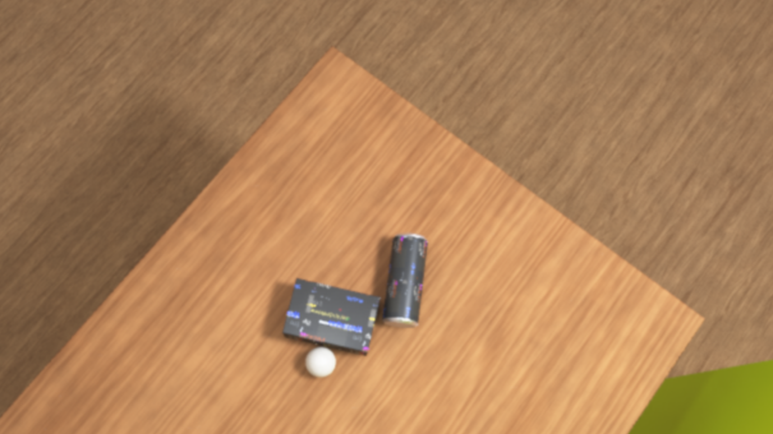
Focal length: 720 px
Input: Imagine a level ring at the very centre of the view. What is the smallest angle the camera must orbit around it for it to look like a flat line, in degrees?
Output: 72
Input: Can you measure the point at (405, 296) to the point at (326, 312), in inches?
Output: 4.6
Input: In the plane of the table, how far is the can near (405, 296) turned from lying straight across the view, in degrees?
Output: 83
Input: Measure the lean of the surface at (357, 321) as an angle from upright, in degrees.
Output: 90
